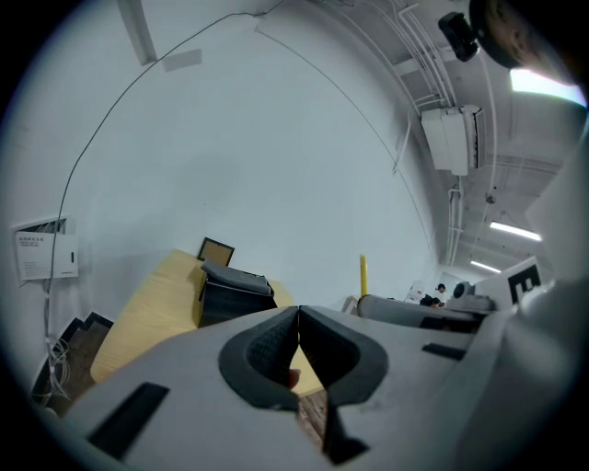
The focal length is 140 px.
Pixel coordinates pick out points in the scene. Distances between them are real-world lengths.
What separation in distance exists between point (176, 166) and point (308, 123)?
2.432ft

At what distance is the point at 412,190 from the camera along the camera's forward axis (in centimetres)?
153.7

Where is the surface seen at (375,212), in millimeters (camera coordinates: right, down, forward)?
(705, -207, 1140)

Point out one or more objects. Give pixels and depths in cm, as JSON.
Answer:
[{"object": "box", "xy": [235, 291], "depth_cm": 40.2}]

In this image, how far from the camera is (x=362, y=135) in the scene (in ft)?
3.000

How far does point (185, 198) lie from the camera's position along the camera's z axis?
504mm

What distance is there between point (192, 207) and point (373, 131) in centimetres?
146.5

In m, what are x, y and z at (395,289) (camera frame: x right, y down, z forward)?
(1.556, 0.856, 1.836)

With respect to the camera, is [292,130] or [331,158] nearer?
[292,130]

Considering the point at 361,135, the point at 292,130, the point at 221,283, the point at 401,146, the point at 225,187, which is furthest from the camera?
the point at 401,146

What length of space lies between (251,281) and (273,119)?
792mm

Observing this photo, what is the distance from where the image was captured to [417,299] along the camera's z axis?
7.576 feet

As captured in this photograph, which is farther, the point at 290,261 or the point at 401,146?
the point at 401,146

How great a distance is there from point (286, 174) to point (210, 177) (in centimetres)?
37.8

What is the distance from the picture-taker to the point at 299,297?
90.7cm

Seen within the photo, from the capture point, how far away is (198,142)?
18.68 inches

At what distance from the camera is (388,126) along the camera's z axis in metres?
1.079

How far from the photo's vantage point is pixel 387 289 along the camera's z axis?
1662mm
